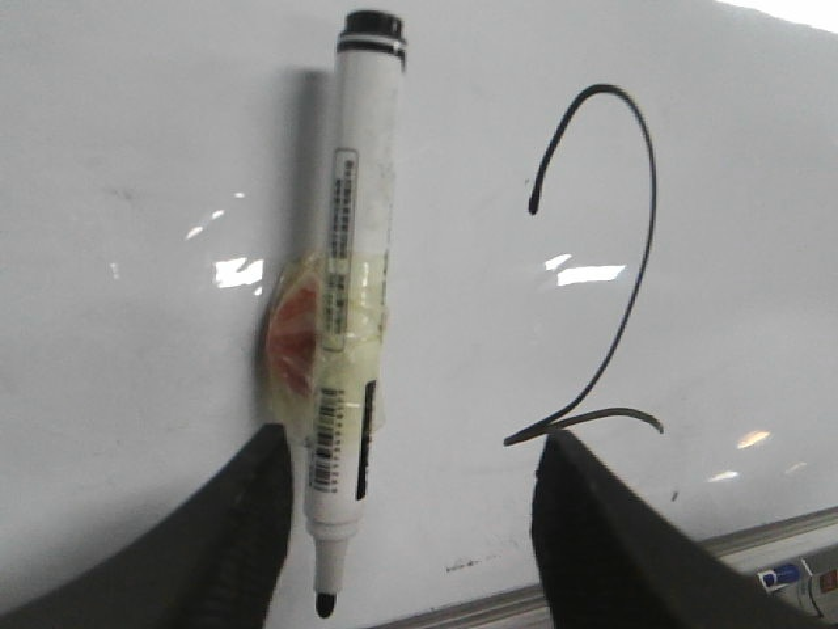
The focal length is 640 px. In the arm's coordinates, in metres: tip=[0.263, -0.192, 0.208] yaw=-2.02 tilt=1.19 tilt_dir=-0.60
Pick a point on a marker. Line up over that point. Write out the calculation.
Marker: pixel (371, 45)
Where the gripper would land: (324, 586)
Error right in the image ≈ -0.029 m (as if seen from straight overhead; perspective puts the point's pixel right of the landing spot)
Error up in the image ≈ 0.066 m
Image right, in the arm's axes = (cos(yaw), sin(yaw)) = (cos(-2.02), sin(-2.02)) = (-0.434, -0.901)
Image up, in the arm's axes = (-sin(yaw), cos(yaw)) = (0.901, -0.434)
Move = error right × image right + error up × image up = -0.029 × (-0.434, -0.901) + 0.066 × (0.901, -0.434) = (0.072, -0.003) m
New position = tip + move = (0.263, -0.192) + (0.072, -0.003) = (0.335, -0.195) m
Distance to move = √(0.072² + (-0.003)²) = 0.072 m
Lined up before the move (within 0.02 m)? 0.072 ≥ 0.02, so no
